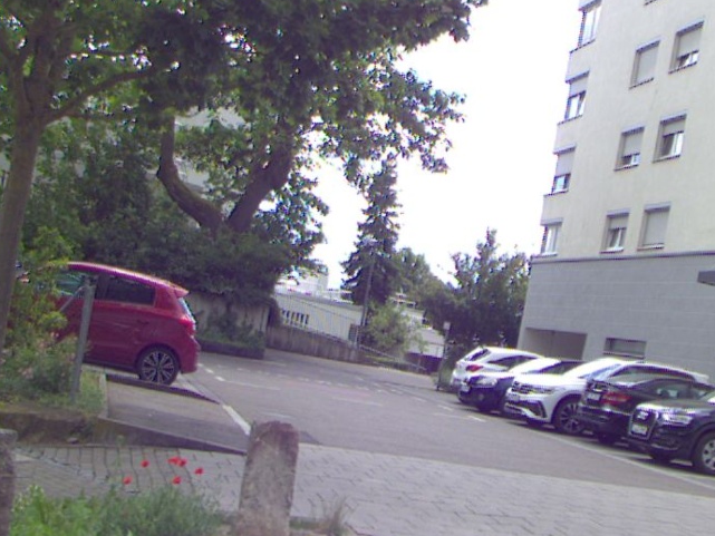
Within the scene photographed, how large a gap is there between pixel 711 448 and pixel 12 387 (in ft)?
35.2

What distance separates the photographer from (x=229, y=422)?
40.5 feet

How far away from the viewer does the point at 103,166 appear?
3388 centimetres

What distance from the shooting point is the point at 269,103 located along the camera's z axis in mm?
12947

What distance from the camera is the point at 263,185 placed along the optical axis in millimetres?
35123

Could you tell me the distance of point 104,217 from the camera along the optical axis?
35027mm

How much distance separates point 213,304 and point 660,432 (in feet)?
58.7

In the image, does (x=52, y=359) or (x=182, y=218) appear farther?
(x=182, y=218)

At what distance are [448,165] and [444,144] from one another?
3.38ft

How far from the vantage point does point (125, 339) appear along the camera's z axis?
1491 cm

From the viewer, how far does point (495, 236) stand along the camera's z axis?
46.7m

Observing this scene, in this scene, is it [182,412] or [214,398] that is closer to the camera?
[182,412]

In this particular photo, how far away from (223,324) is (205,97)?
21908 millimetres

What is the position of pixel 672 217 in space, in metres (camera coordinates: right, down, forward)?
(9.44, -1.44, 33.15)

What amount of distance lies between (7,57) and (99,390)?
3.38 m

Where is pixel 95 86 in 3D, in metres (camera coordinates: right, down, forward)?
(-3.02, -2.00, 12.93)

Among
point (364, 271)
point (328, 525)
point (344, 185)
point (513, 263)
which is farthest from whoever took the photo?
point (364, 271)

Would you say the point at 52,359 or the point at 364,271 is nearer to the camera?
the point at 52,359

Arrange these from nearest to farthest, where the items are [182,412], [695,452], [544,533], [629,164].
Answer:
[544,533], [182,412], [695,452], [629,164]

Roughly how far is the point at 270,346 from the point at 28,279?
2567 cm

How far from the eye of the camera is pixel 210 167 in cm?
4339

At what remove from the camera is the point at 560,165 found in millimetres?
42847

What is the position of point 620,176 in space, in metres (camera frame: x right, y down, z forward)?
(8.79, -2.90, 37.14)
